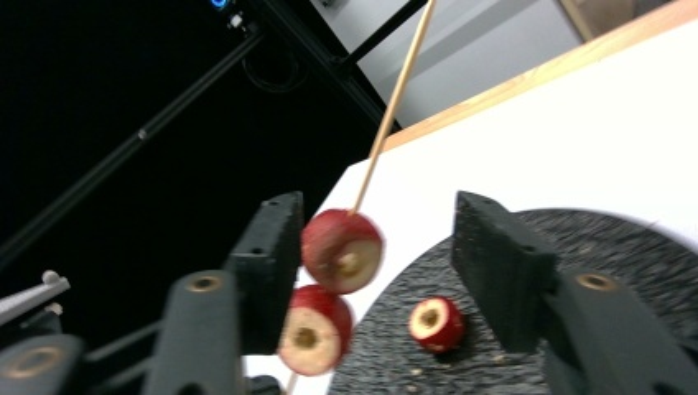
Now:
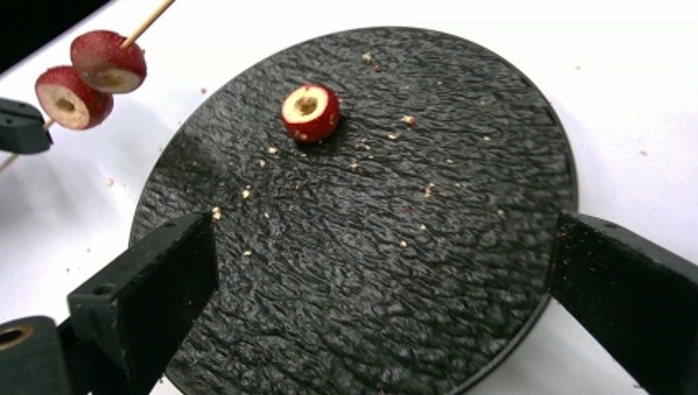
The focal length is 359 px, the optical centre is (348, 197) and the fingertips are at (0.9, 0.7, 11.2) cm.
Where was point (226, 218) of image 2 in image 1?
out of view
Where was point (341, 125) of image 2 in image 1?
[468, 323]
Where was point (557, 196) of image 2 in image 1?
out of view
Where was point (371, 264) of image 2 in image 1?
out of view
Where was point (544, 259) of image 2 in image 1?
out of view
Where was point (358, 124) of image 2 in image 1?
[481, 317]
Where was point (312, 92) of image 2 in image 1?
[432, 304]
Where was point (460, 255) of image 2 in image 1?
out of view
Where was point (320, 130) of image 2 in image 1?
[450, 336]
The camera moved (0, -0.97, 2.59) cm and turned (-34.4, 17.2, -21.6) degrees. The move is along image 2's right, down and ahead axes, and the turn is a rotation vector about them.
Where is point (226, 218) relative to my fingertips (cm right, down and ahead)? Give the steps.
Same point in image 1: out of view, so can't triangulate
Estimated depth ≈ 18.6 cm
Right of the camera = (x − centre x) × depth ÷ focal length = (226 − 348) × 18.6 ÷ 359 = -6.3 cm
Down from the camera = (y − centre y) × depth ÷ focal length = (218 − 197) × 18.6 ÷ 359 = 1.1 cm
Offset = (right, down, depth) − fingertips = (-6.3, 1.1, 18.6) − (0.9, 0.7, 11.2) = (-7.2, 0.4, 7.4) cm
Between the fingers? no
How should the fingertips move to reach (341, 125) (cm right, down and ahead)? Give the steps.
Same point in image 1: (468, 323)
Lens distortion: small
With the camera's turn undone = (468, 323) rotated by (34.4, -17.2, 21.6) degrees = (343, 116)
Parallax in y = 116 − 125 = -9 px, too small to triangulate
Estimated depth ≈ 19.7 cm
Right of the camera = (x − centre x) × depth ÷ focal length = (341 − 348) × 19.7 ÷ 359 = -0.4 cm
Down from the camera = (y − centre y) × depth ÷ focal length = (125 − 197) × 19.7 ÷ 359 = -4.0 cm
Offset = (right, down, depth) − fingertips = (-0.4, -4.0, 19.7) − (0.9, 0.7, 11.2) = (-1.3, -4.7, 8.5) cm
Between the fingers? no
